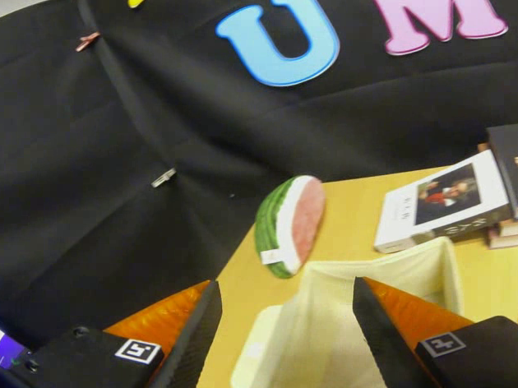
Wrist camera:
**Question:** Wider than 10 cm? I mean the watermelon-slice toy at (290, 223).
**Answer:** Yep.

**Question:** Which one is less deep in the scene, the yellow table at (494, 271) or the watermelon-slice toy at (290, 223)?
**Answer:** The yellow table is closer to the camera.

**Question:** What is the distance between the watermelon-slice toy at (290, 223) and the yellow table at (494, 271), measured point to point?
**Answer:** Approximately 43.8 cm.

